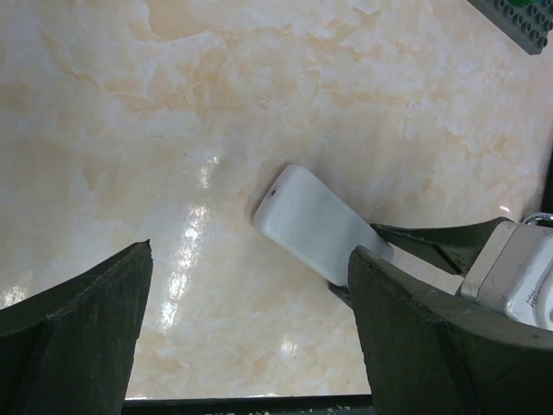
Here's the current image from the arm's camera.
From where this photo was taken, how far away is the spot at pixel (39, 179) (millimeters)? -> 198 mm
how far between the spot at pixel (292, 215) and the spot at pixel (27, 311)
Measure in millimeters. -> 201 mm
At what distance from the camera does the spot at pixel (112, 238) appear (millimeters)? -> 226 mm
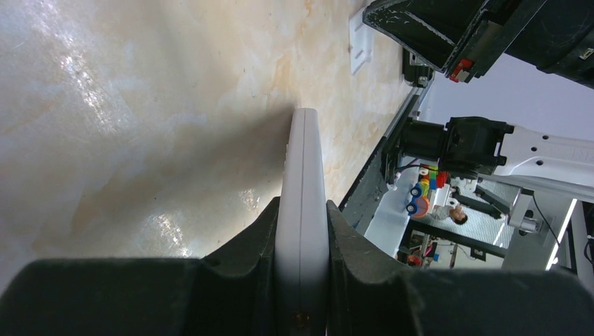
From where this photo was taken, how far away is the spot at pixel (206, 42) (millimeters)? -> 122 mm
how far between the spot at pixel (173, 243) and the spot at pixel (212, 181)
Measure in millimeters. -> 32 mm
At what distance from the camera does the spot at pixel (173, 243) appear (millimeters)? -> 133 mm
